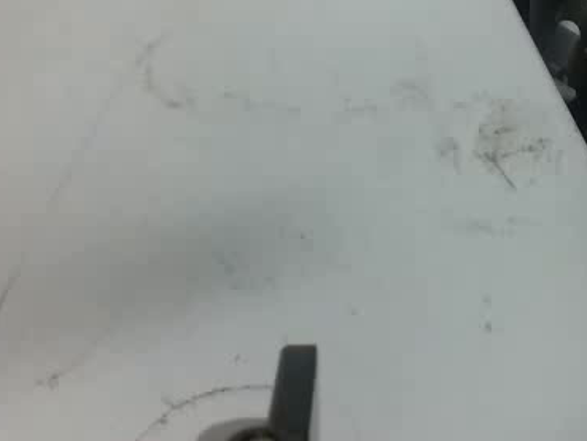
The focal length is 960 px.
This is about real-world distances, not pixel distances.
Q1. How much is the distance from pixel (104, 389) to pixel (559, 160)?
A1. 7.9 inches

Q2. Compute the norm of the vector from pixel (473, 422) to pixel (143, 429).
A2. 5.0 inches

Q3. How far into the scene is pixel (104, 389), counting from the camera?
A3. 15.0 inches

